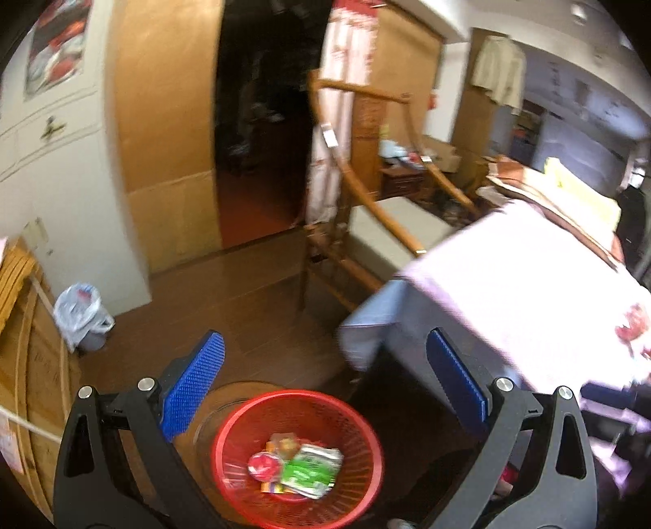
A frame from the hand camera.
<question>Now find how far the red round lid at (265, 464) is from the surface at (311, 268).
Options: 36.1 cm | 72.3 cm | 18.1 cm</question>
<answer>72.3 cm</answer>
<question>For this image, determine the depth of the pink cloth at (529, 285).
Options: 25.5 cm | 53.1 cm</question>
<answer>25.5 cm</answer>
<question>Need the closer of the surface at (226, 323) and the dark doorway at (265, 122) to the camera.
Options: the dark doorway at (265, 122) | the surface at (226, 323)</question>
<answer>the surface at (226, 323)</answer>
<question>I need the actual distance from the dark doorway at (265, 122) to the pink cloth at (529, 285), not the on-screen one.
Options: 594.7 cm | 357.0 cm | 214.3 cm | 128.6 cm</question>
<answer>357.0 cm</answer>
